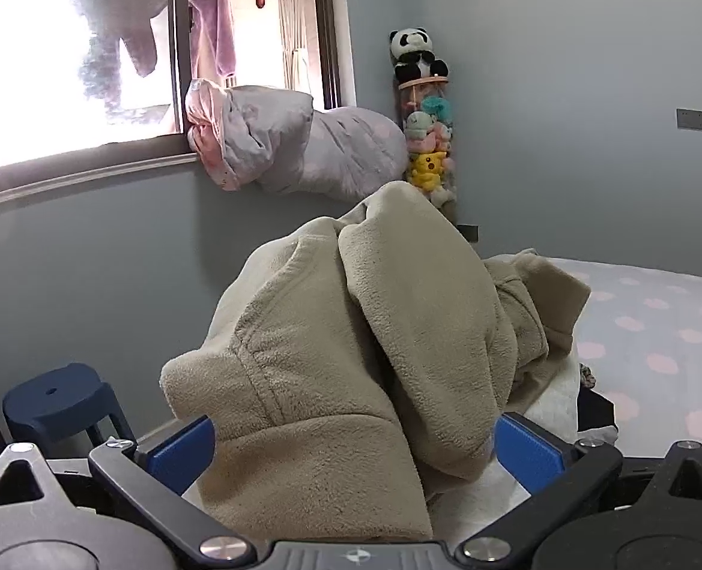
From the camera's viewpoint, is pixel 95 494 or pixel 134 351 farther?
pixel 134 351

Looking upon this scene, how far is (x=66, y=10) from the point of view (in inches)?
41.96

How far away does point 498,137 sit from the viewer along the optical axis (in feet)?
6.832

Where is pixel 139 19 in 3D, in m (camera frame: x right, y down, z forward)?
(-0.765, -0.966, 1.279)

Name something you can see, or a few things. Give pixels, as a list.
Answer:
- beige fleece garment (343,367)

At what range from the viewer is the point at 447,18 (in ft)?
6.652

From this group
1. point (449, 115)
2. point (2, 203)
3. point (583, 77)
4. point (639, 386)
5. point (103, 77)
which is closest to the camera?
point (639, 386)

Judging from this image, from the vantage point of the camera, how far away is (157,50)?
136.3cm

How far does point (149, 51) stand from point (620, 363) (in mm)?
1692

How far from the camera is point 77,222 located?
1163 millimetres

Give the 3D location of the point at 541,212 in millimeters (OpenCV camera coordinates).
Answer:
(930, -363, 2040)

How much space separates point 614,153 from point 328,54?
1.408 meters

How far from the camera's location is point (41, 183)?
106.6cm

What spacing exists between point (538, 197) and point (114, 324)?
1907mm

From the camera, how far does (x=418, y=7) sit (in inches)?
82.74

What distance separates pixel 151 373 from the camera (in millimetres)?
1385

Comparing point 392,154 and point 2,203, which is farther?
point 392,154

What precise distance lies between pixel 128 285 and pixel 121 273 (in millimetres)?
49
